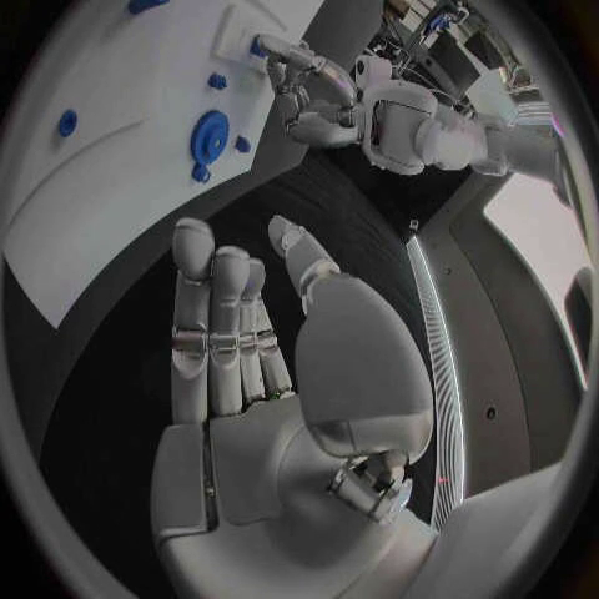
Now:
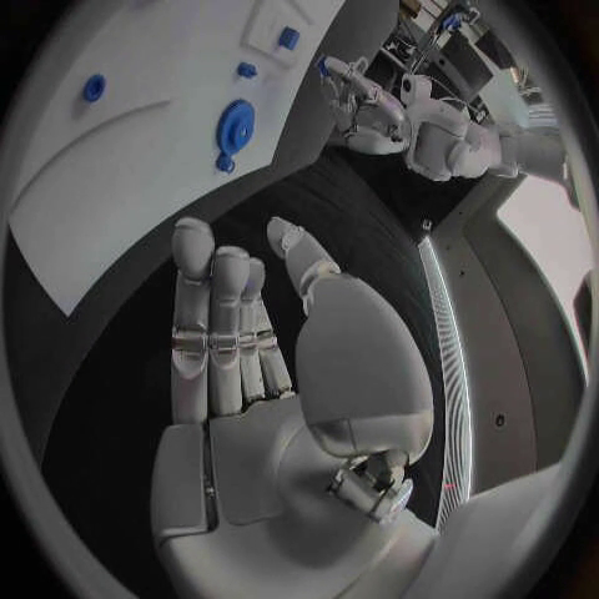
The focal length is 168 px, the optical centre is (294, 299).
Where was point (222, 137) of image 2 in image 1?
[196, 149]
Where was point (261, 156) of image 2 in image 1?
[238, 164]
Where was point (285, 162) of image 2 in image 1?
[265, 167]
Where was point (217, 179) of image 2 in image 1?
[193, 189]
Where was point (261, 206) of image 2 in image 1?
[247, 210]
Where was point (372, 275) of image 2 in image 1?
[359, 275]
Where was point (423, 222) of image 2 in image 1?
[411, 222]
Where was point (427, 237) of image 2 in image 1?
[415, 236]
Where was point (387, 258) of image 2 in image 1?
[374, 259]
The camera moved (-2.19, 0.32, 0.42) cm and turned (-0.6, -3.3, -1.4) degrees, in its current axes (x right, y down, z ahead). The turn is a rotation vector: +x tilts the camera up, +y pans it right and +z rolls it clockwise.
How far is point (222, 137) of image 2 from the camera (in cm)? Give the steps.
Same point in image 1: (196, 149)
Lens distortion: too large to triangulate
Depth ≈ 15.0 cm
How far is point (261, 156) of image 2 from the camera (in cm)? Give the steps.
Same point in image 1: (238, 164)
Lens distortion: too large to triangulate
Depth ≈ 27.1 cm
